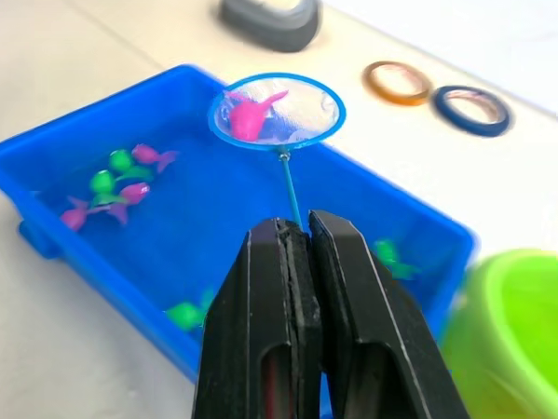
Query: Estimate the distance that separates the surface at (426,93) and the surface at (124,186). (in mm) Number only.
Result: 438
Query: camera to the surface at (545,46) distance pls
(in mm) Number only.
Result: 524
Query: Find a pink fish and give the pixel.
Result: (247,115)
